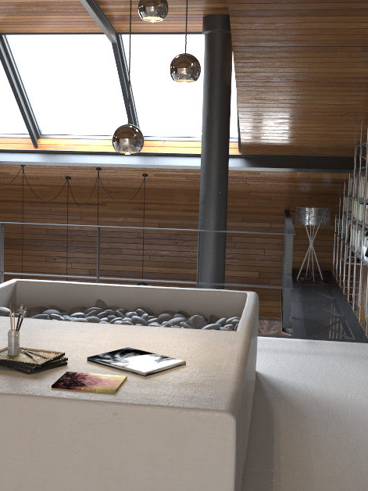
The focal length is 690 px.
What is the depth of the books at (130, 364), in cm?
301.0
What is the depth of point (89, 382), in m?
2.68
